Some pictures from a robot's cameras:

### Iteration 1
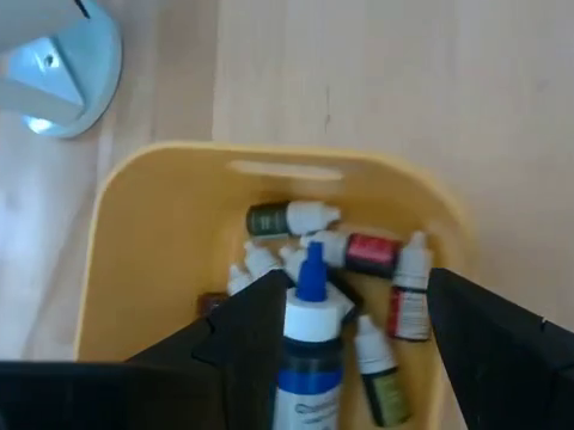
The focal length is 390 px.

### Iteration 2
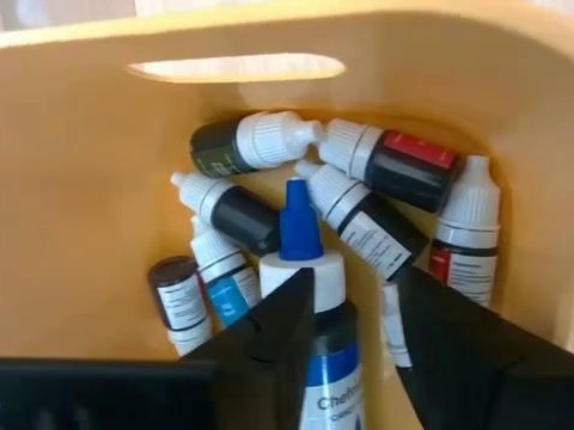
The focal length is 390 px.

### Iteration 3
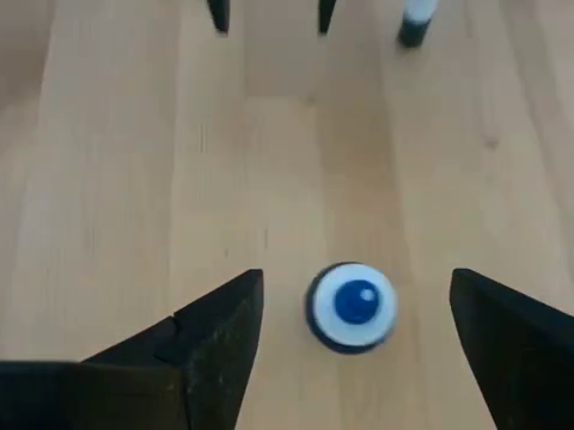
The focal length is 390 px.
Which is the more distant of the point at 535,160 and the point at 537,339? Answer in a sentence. The point at 535,160 is more distant.
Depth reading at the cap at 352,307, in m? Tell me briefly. 0.122 m from the camera.
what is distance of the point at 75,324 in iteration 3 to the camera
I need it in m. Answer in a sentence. It's 0.226 m away.
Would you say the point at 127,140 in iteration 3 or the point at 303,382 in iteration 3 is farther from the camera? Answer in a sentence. The point at 127,140 in iteration 3 sits farther back.
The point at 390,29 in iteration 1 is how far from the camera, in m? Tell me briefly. Approximately 0.205 m.
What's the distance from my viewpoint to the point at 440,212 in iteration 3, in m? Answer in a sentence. Its depth is about 0.236 m.
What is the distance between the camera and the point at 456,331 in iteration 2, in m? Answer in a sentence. The camera is 0.067 m from the point at 456,331 in iteration 2.
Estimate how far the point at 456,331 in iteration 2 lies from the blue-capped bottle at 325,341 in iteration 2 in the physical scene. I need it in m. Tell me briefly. Best guess: 0.051 m.
